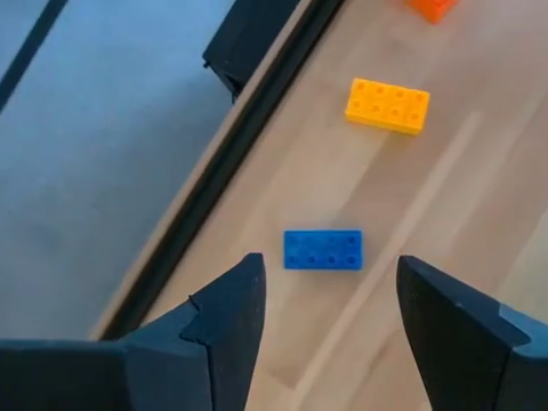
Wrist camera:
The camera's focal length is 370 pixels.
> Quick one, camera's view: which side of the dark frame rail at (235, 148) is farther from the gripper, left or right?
Left
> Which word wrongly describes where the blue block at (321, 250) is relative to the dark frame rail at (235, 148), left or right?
Left
